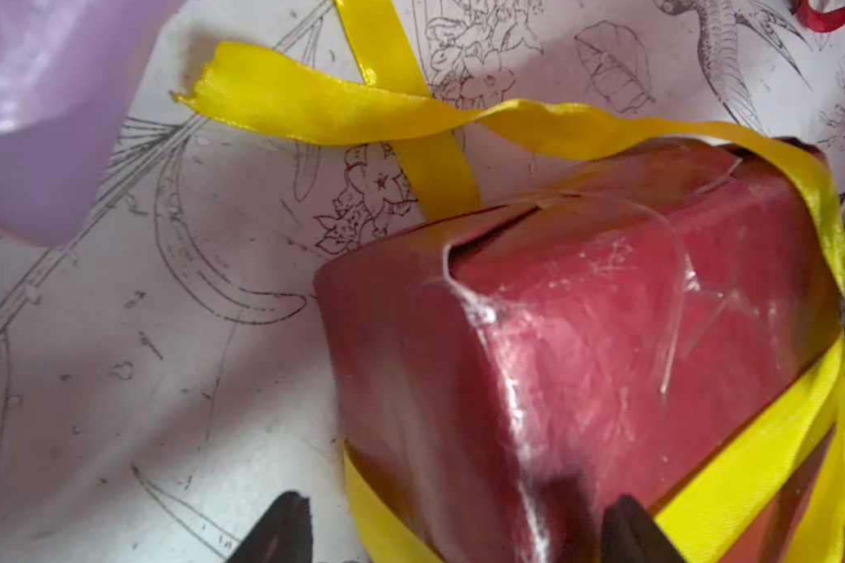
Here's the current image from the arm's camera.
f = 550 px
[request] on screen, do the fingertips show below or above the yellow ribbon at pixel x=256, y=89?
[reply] below
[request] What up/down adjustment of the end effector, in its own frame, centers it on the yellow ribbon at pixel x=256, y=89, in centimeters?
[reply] 5.2 up
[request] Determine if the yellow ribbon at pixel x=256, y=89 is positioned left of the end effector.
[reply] yes
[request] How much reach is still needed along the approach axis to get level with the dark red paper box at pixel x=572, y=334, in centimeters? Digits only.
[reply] 1.6
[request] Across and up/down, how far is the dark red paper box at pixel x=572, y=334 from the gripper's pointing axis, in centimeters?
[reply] 2.0 right, 2.6 up
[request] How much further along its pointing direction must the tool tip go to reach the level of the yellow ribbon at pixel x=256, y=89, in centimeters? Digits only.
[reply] 7.3
